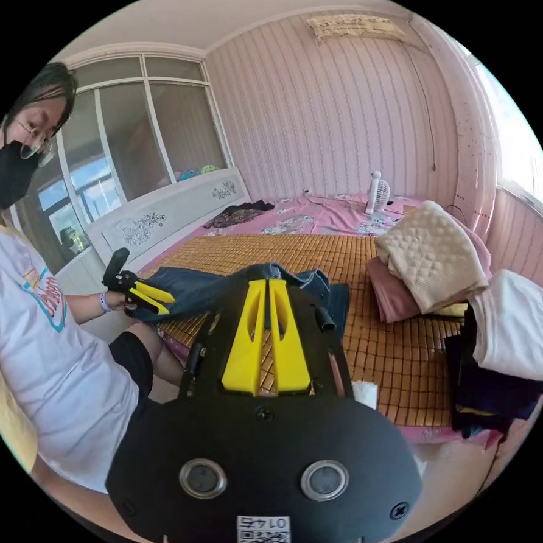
190 centimetres — is the point at (259, 246) closer than that to the camera?
A. Yes
B. No
A.
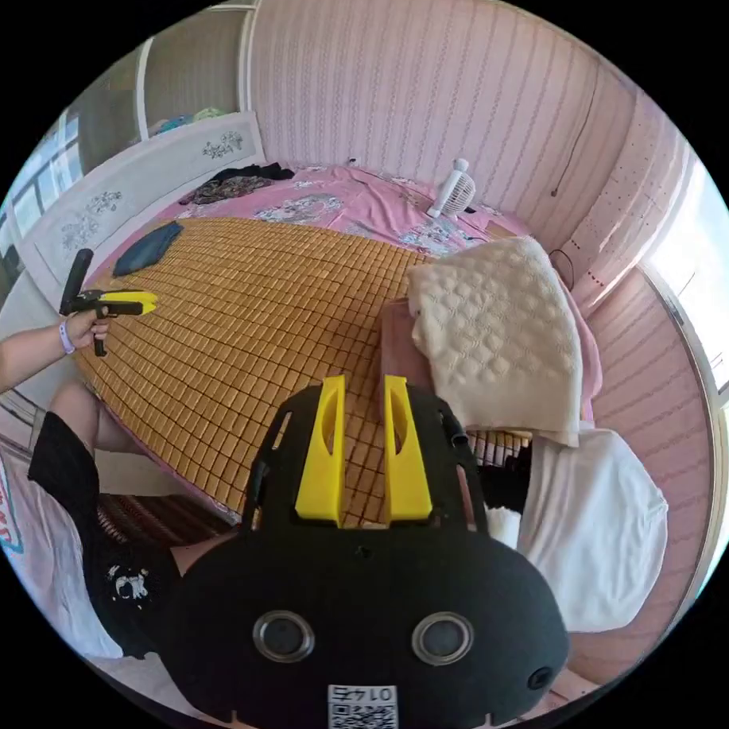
60 centimetres — is the point at (496, 195) closer than that to the camera?
A. Yes
B. No
B.
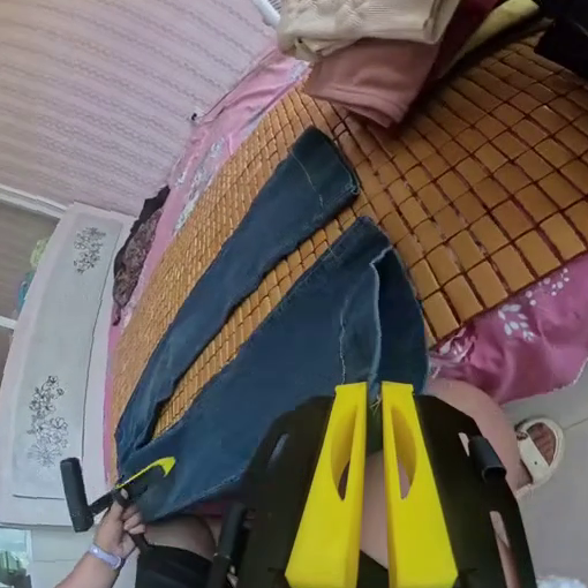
94 centimetres — is the point at (119, 161) closer than that to the camera?
A. No
B. Yes
A.
